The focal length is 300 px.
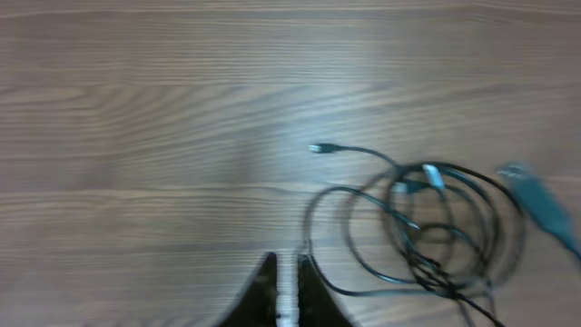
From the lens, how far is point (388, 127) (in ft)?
1.228

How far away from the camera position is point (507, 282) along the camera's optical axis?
15.33 inches

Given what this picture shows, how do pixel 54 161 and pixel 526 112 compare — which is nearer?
pixel 54 161

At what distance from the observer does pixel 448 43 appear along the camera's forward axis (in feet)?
1.238

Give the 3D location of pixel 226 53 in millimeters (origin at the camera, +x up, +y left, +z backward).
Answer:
(136, 79, -360)

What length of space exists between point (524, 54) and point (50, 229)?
0.637m

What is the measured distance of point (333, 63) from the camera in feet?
1.208

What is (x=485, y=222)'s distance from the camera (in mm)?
385

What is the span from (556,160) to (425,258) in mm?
221

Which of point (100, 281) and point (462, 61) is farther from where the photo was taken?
point (462, 61)

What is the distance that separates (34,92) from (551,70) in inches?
25.66

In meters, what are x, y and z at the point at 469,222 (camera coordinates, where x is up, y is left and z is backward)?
(-0.076, -0.234, -0.384)

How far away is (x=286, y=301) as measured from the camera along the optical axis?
1.211 ft

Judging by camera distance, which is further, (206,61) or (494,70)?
(494,70)

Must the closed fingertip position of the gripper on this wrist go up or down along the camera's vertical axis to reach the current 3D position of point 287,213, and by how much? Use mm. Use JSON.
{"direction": "down", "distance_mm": 27}

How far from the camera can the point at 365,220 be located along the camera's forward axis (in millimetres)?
375

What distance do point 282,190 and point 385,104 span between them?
0.169 metres

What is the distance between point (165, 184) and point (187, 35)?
0.183m

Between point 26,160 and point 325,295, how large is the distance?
428 millimetres

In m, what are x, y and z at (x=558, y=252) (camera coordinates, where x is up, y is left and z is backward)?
(-0.119, -0.360, -0.393)

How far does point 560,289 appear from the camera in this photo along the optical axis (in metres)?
0.394

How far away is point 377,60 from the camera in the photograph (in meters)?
0.372

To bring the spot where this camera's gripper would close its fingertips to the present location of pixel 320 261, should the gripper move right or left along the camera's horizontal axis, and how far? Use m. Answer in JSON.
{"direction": "right", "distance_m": 0.038}

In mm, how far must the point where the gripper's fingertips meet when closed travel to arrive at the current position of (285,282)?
297

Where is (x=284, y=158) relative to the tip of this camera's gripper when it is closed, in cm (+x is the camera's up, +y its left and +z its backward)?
(4.1, 0.8, -27.1)
